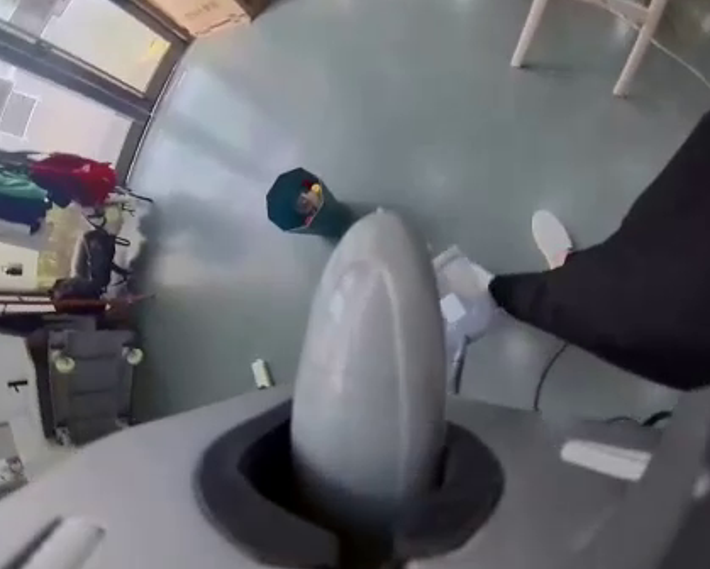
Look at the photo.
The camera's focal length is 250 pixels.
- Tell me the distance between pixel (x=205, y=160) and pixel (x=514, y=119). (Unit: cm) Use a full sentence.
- Taking depth into account, pixel (x=205, y=160) and pixel (x=514, y=119) are 164.7cm apart.
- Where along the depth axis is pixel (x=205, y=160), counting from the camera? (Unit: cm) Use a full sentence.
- Measured from the camera, pixel (x=205, y=160) is 130.1cm away.
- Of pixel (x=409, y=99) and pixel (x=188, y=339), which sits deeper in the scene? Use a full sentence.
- From the camera's viewpoint, the farther of pixel (x=409, y=99) and pixel (x=188, y=339) is pixel (x=188, y=339).
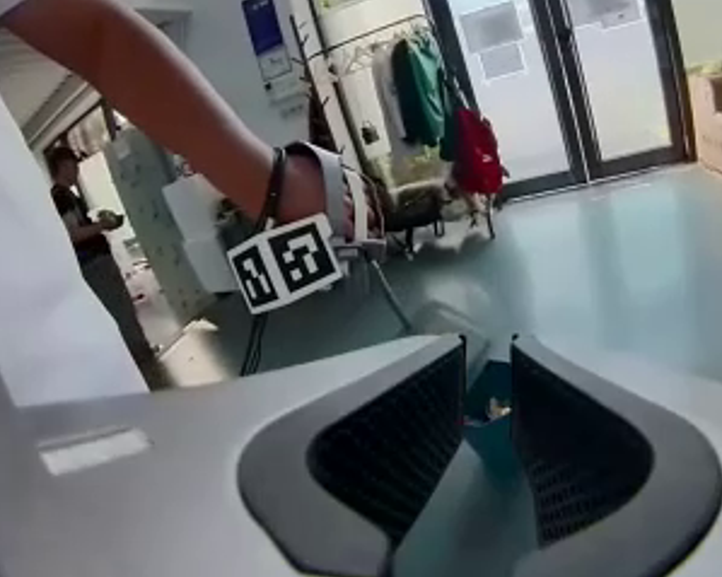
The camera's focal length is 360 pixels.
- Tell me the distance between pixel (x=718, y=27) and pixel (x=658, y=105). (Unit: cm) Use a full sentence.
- Taking depth into account, pixel (x=718, y=27) and pixel (x=658, y=105) are 74.2cm apart.
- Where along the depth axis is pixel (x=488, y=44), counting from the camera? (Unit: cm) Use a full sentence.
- Measured from the camera, pixel (x=488, y=44) is 200.0cm away.
